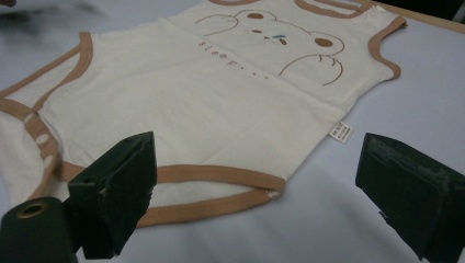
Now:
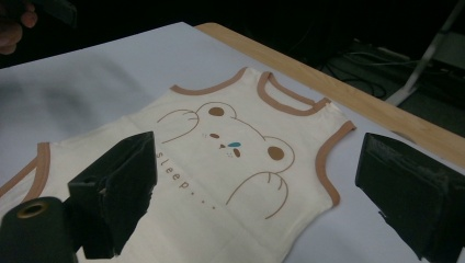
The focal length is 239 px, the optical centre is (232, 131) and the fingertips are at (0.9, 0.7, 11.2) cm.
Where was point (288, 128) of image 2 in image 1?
[334, 26]
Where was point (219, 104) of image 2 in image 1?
[257, 11]
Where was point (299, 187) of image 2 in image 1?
[355, 64]
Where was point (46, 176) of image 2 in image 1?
[91, 57]
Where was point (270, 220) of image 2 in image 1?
[328, 86]
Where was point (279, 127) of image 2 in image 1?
[323, 26]
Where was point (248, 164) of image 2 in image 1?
[296, 49]
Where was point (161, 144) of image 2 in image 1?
[203, 36]
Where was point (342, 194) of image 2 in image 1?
[402, 69]
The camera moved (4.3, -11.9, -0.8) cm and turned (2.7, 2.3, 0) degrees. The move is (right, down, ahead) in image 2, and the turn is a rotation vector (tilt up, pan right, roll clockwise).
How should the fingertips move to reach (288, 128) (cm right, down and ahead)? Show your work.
Match in image 1: (334, 26)
Lens distortion: small
With the camera's turn undone = (334, 26) rotated by (-2.7, -2.3, 0) degrees = (321, 41)
Shift in y = 41 - 128 = -87 px
Pixels from centre = 41 - 131 = -90 px
Depth = (focal length * move down - pixels from centre * move ahead) / shift = (239 * (-11.9) - (-90) * (-0.8)) / (-87) = (-2844.1 - 72) / (-87) = -2916.1 / (-87) = 33.5 cm
Right of the camera = (x - centre x) * depth / focal length = (288 - 232) * 33.5 / 239 = 7.8 cm
Down from the camera = (y - centre y) * depth / focal length = (128 - 131) * 33.5 / 239 = -0.4 cm
Offset = (right, down, depth) - fingertips = (7.8, -0.4, 33.5) - (0.9, 0.7, 11.2) = (6.9, -1.1, 22.3) cm
If I closed now, would that point be between the fingertips? no
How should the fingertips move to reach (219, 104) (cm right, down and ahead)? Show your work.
Match in image 1: (257, 11)
Lens distortion: small
With the camera's turn undone = (257, 11) rotated by (-2.7, -2.3, 0) degrees = (247, 25)
Shift in y = 25 - 104 = -79 px
Pixels from centre = 25 - 131 = -106 px
Depth = (focal length * move down - pixels from centre * move ahead) / shift = (239 * (-11.9) - (-106) * (-0.8)) / (-79) = (-2844.1 - 84.8) / (-79) = -2928.9 / (-79) = 37.1 cm
Right of the camera = (x - centre x) * depth / focal length = (219 - 232) * 37.1 / 239 = -2.0 cm
Down from the camera = (y - centre y) * depth / focal length = (104 - 131) * 37.1 / 239 = -4.2 cm
Offset = (right, down, depth) - fingertips = (-2.0, -4.2, 37.1) - (0.9, 0.7, 11.2) = (-2.9, -4.9, 25.9) cm
If I closed now, would that point be between the fingertips? no
